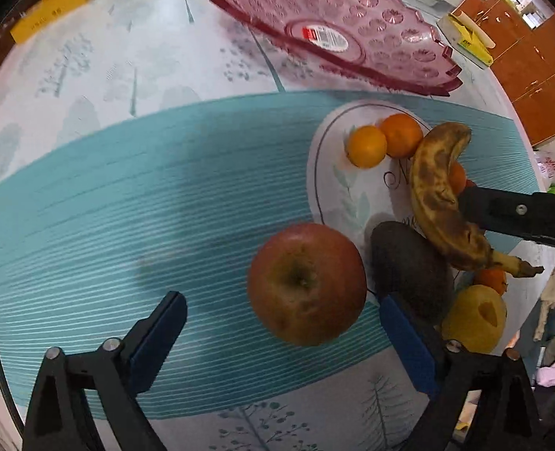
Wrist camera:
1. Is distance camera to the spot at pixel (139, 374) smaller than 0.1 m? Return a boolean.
true
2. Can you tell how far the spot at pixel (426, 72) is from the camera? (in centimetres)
The spot at pixel (426, 72) sits about 17.1 cm away.
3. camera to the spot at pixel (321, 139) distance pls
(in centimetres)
That's 18.5 cm.
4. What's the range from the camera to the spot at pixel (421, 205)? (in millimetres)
About 137 mm from the camera.
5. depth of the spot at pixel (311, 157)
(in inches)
I'd estimate 7.1 in.
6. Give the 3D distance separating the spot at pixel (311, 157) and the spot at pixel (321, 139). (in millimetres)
It comes to 20 mm.
